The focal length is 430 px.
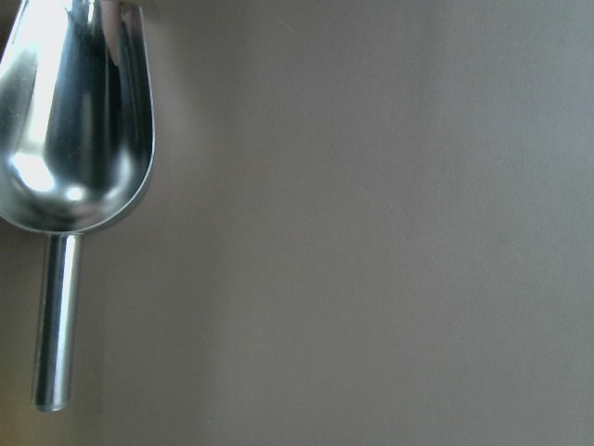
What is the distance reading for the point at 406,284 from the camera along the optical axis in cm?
28.5

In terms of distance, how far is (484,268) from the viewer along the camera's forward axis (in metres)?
0.29

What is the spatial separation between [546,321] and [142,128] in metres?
0.29

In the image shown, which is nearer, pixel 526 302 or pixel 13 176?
pixel 13 176

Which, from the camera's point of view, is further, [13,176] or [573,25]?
[573,25]

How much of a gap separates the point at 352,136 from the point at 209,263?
12.4 centimetres

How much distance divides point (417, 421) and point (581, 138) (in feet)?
0.71

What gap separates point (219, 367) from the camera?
0.938 ft

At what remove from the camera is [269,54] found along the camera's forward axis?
0.27 meters

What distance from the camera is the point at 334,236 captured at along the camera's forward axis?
0.28 meters

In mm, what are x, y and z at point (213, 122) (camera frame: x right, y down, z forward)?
(-54, -63, 274)

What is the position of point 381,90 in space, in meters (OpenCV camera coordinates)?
(0.054, -0.084, 0.275)

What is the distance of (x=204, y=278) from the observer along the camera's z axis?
0.28m

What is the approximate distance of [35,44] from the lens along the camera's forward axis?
24.3cm

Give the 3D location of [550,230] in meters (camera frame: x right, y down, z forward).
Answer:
(0.168, 0.006, 0.285)

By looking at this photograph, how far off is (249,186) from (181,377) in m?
0.14

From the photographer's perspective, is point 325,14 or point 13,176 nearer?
point 13,176

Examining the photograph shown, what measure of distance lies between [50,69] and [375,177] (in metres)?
0.20

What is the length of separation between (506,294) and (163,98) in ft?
0.85

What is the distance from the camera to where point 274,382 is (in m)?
0.29

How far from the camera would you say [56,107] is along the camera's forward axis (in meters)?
0.25
